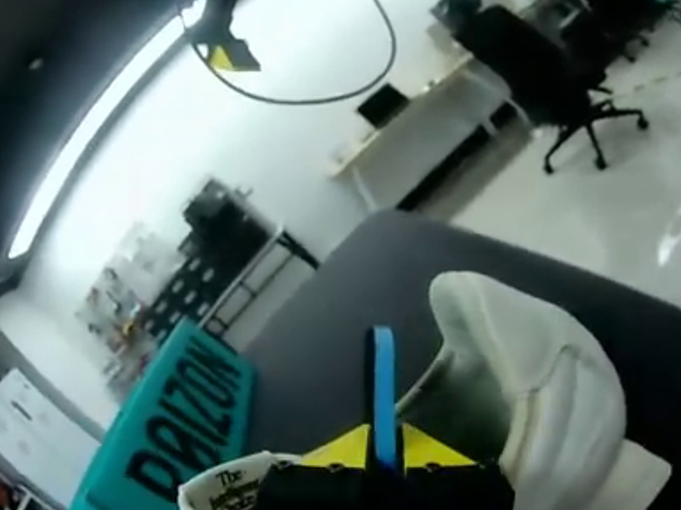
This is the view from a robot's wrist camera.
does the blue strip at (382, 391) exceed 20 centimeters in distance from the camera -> no
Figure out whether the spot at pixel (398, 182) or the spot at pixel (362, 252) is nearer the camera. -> the spot at pixel (362, 252)
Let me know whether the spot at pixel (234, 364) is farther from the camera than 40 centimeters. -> yes
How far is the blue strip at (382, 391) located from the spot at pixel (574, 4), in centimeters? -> about 381 centimeters
